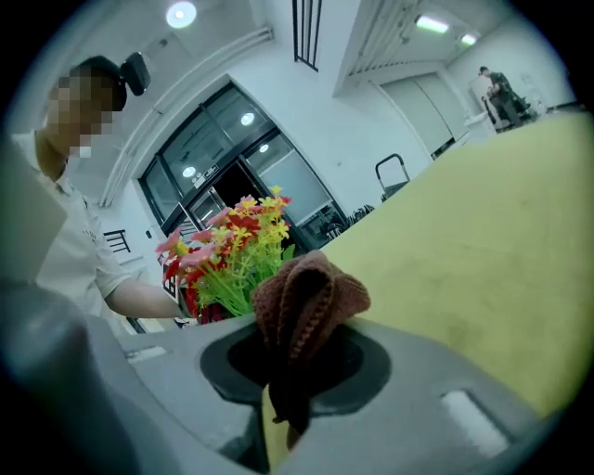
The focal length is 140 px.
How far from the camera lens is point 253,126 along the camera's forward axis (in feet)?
8.072

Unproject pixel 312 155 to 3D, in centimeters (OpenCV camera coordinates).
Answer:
(23.1, -146.6, 223.6)

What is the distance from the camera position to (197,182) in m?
2.538

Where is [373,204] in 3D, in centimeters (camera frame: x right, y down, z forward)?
(138.3, -64.5, 239.6)

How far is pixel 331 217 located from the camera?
280.0 cm

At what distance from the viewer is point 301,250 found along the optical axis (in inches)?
110.51

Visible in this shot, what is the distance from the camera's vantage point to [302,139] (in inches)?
85.59

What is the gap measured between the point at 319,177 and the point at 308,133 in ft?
2.747

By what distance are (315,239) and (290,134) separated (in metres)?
2.072

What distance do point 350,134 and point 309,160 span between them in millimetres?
919

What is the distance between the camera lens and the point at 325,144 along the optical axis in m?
2.186

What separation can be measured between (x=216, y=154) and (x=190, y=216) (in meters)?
1.521

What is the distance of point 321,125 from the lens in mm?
2108

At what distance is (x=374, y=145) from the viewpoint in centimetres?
217.3

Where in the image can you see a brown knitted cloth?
[306,297]
